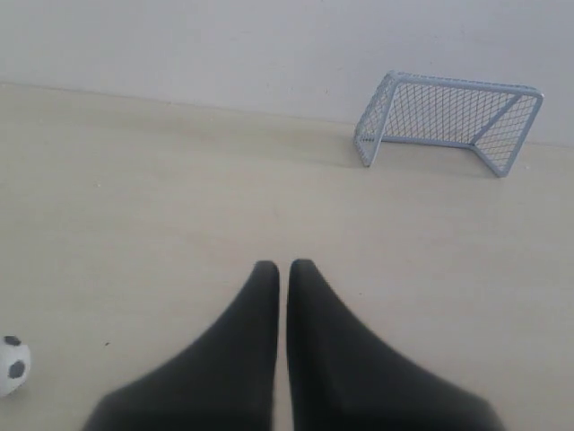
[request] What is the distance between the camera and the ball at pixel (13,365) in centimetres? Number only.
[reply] 27.1
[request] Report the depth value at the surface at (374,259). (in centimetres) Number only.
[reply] 42.6
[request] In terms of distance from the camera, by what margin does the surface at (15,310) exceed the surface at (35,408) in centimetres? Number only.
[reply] 5.5
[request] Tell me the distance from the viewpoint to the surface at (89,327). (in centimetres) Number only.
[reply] 31.7
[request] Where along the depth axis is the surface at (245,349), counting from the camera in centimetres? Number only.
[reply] 7.2
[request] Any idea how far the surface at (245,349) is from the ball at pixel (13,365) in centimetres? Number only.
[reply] 26.6
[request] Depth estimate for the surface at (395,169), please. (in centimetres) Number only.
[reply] 59.4
